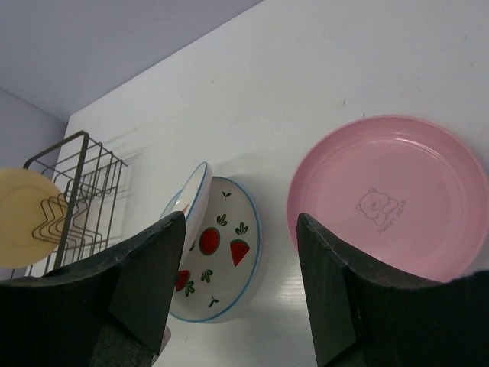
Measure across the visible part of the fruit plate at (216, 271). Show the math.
Physical span ~ 18.4 cm
Edge pixels: (198, 322), (245, 192)
Span in pixels = sqrt((245 - 198)**2 + (322 - 192)**2) = 138 px
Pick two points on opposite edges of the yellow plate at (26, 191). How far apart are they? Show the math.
Physical span ~ 18.4 cm
Edge pixels: (32, 171), (32, 264)
Span in pixels = 264 - 171 = 93 px
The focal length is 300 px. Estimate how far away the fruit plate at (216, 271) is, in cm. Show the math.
Distance = focal length * physical span / span in pixels = 300 * 18.4 / 138 = 40.0 cm
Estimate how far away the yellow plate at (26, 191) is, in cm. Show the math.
Distance = focal length * physical span / span in pixels = 300 * 18.4 / 93 = 59.4 cm
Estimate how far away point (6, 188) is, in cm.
55.3
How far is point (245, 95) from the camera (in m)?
0.51
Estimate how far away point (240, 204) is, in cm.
42.4
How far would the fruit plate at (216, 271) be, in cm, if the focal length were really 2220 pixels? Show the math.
Distance = focal length * physical span / span in pixels = 2220 * 18.4 / 138 = 296.0 cm
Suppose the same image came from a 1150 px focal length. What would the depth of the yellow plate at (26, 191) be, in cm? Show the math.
Distance = focal length * physical span / span in pixels = 1150 * 18.4 / 93 = 227.5 cm
